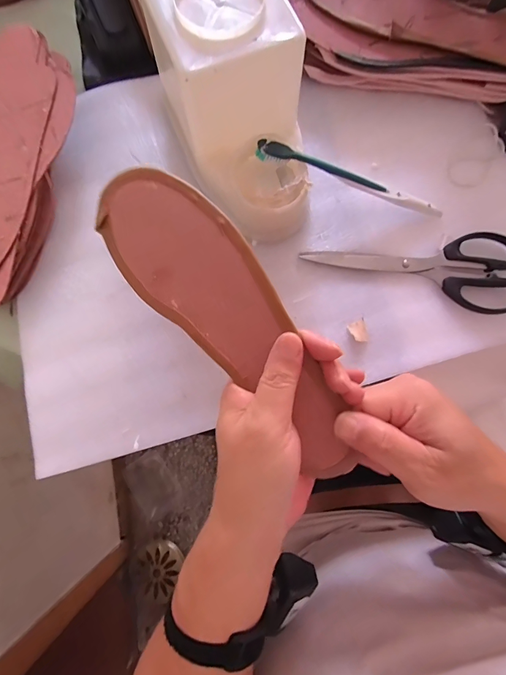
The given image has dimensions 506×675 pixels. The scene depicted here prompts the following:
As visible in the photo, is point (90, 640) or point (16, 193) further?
point (90, 640)

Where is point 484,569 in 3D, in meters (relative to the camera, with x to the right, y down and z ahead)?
(0.220, 0.221, 0.333)

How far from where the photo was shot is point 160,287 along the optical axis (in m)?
0.237

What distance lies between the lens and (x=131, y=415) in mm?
305

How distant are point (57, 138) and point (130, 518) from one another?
87.5cm

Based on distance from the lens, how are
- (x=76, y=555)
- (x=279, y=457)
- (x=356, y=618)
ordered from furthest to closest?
(x=76, y=555)
(x=356, y=618)
(x=279, y=457)

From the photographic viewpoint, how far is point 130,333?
0.315m

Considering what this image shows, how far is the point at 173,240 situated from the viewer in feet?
0.773

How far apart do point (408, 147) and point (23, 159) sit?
37.4cm

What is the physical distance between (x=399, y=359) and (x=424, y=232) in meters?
0.128

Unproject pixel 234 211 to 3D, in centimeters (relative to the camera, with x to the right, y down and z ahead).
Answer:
(-1.7, -11.7, 32.6)

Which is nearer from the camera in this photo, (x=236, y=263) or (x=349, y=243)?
(x=236, y=263)

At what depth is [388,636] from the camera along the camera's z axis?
0.268 m

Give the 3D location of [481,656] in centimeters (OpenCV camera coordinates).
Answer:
(16.6, 23.1, 25.4)

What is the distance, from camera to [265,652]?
0.297 meters

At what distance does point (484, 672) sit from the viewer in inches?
9.77

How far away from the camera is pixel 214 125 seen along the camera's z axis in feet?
0.908

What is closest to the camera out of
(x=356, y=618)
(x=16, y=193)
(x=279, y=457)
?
(x=279, y=457)

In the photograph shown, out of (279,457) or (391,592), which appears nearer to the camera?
(279,457)

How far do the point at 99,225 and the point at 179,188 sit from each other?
61 millimetres

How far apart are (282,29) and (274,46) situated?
0.014 m

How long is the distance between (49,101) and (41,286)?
17.5 cm

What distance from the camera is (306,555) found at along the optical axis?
0.374m
